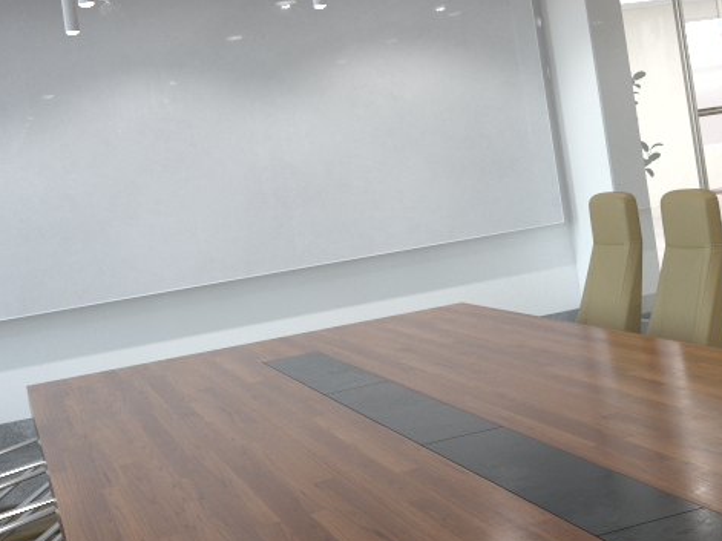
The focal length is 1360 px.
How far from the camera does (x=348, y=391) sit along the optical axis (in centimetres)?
522

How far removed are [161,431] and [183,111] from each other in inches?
233

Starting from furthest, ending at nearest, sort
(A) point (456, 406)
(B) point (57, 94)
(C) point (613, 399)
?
(B) point (57, 94)
(A) point (456, 406)
(C) point (613, 399)

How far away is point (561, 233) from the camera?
11719 mm

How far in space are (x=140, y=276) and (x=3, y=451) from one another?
4.31m

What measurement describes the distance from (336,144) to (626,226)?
464 cm

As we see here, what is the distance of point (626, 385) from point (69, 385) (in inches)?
126

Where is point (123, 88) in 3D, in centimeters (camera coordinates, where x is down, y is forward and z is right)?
(-140, 1050, -181)

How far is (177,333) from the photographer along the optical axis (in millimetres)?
10897

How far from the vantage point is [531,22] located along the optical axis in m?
11.4

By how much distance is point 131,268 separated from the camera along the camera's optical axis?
34.7 feet

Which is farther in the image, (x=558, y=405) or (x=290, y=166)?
(x=290, y=166)

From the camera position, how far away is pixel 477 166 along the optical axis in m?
11.3

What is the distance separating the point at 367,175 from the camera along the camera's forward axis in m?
11.0

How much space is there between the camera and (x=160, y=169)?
10.6 m

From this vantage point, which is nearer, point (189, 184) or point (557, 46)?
point (189, 184)

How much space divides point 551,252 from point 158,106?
3.56m

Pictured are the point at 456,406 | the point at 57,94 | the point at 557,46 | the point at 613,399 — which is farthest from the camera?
the point at 557,46

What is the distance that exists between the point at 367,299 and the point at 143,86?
2497 millimetres

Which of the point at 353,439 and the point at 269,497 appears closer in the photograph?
the point at 269,497

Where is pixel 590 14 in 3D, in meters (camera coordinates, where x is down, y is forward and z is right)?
(-2.02, 10.55, 1.82)

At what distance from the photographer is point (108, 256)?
10533 millimetres

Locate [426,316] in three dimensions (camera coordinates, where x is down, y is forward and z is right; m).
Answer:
(0.24, 7.15, 0.35)
